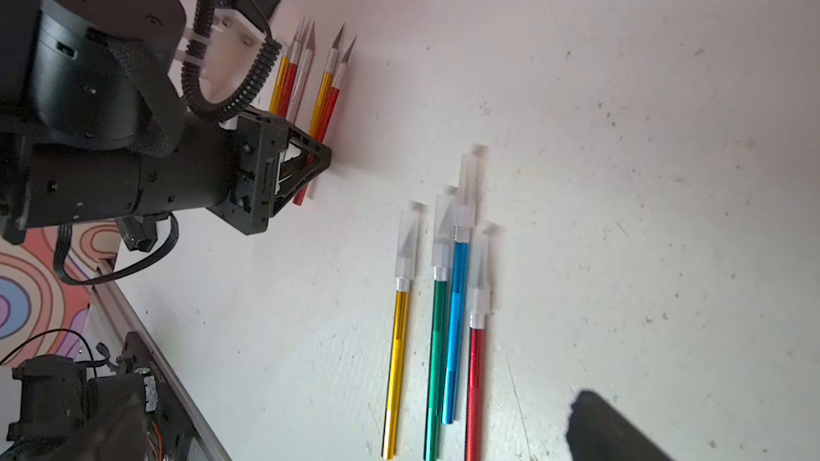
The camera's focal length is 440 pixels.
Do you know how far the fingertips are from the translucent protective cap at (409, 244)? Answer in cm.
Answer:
19.4 cm
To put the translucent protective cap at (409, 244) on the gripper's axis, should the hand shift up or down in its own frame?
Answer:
down
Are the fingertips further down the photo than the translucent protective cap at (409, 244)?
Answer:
yes
